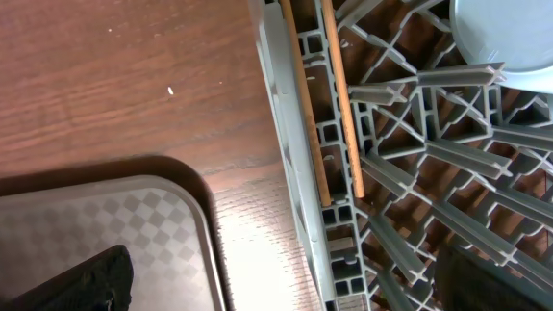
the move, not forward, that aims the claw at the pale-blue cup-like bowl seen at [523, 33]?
right 126 mm, then up 63 mm
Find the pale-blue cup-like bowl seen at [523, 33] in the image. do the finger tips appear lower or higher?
lower
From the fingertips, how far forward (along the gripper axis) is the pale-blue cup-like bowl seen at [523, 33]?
about 99 mm
